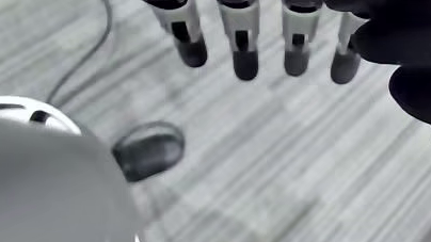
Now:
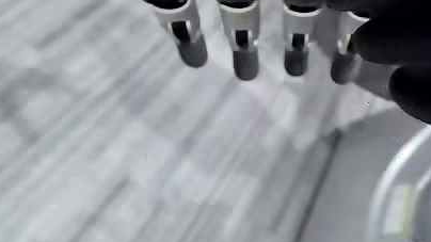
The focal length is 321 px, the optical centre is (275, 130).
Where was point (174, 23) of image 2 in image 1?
on the gripper
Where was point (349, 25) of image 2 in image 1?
on the gripper
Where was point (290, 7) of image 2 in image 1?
on the gripper
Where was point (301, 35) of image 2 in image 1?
on the gripper
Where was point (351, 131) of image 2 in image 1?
out of view
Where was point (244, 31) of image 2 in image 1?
on the gripper
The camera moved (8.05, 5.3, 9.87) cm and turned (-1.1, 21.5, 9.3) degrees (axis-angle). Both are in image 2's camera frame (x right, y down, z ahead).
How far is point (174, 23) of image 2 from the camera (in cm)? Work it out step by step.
Match in image 1: it moves with the camera, so can't triangulate
Estimated depth ≈ 14.4 cm
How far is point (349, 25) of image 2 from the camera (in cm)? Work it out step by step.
Match in image 1: it moves with the camera, so can't triangulate
Estimated depth ≈ 12.6 cm
